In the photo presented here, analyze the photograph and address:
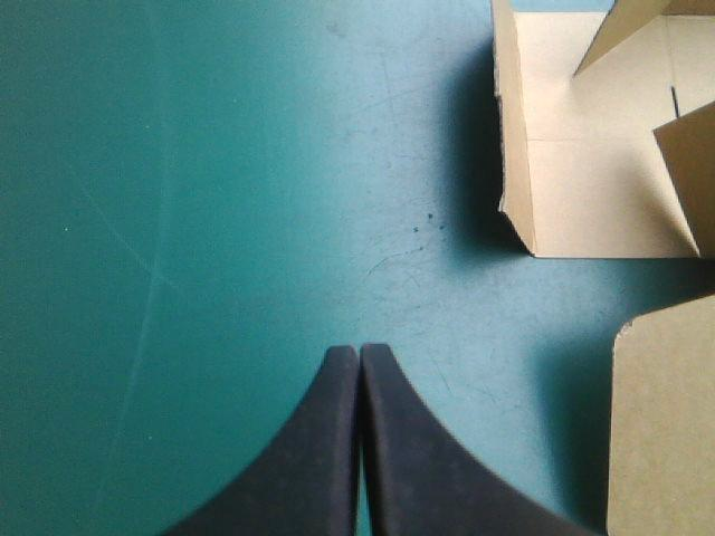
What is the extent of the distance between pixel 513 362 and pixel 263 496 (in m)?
0.283

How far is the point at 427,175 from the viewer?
0.350m

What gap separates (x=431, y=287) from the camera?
0.335 meters

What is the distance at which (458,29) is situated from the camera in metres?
0.371

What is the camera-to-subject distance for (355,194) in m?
0.348

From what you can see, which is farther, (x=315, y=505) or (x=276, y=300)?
(x=276, y=300)

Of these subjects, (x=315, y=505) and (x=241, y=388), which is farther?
(x=241, y=388)

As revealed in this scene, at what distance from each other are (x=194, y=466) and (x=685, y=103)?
36.9cm

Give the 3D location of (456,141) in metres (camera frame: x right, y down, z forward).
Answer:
(0.066, -0.064, 0.355)

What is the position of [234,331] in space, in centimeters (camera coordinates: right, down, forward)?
(-7.1, 5.4, 33.0)

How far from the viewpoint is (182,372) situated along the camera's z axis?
32.5 centimetres

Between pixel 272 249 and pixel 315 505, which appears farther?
pixel 272 249

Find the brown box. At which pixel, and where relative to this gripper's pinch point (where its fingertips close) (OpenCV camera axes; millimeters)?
(581, 190), offset (139, -63, 224)

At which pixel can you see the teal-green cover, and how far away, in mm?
(225, 201), 346 mm

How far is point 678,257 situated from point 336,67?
0.243 meters

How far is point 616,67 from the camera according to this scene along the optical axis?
0.361m

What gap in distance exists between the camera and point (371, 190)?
1.143ft

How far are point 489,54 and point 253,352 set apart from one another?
24.6 centimetres

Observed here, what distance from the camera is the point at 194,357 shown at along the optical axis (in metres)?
0.327
